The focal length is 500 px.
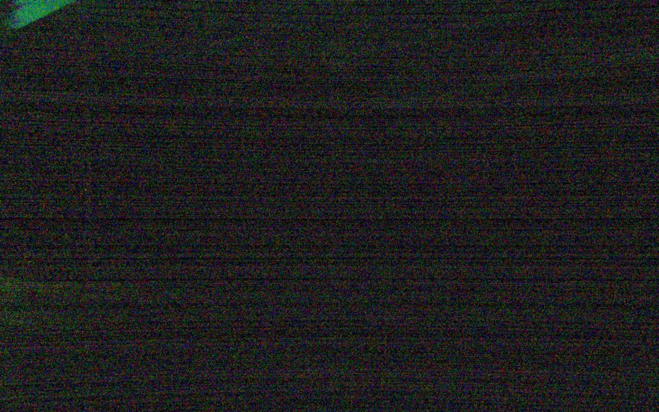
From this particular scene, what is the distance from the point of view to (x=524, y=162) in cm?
1470

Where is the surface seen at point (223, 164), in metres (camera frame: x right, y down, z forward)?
(-5.52, -2.08, 27.04)

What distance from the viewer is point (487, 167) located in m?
16.0

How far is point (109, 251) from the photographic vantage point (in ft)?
59.1

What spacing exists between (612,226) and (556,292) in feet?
7.70

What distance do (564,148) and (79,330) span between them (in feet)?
45.0

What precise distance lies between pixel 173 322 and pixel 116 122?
18.3 metres

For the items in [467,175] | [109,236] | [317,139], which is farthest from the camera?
[317,139]

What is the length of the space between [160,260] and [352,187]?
7.73 metres

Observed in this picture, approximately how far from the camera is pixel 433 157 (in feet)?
54.3

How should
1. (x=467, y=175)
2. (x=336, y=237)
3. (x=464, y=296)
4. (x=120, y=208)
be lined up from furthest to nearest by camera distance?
1. (x=120, y=208)
2. (x=467, y=175)
3. (x=336, y=237)
4. (x=464, y=296)

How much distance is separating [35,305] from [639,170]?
16.0 meters

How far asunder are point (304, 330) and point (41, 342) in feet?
13.3

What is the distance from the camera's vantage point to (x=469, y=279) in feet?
31.1

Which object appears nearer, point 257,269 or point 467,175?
point 257,269

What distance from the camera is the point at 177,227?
59.6 ft

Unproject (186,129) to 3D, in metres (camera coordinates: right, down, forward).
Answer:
(-7.06, -3.60, 25.76)

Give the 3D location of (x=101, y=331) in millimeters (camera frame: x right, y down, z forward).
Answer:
(-3921, 2095, 8813)

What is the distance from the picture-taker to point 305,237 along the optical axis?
1331 centimetres

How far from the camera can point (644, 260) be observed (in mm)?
8317

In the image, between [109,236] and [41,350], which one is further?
[109,236]

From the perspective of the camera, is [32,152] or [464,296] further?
[32,152]

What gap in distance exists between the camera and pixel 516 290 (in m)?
8.34
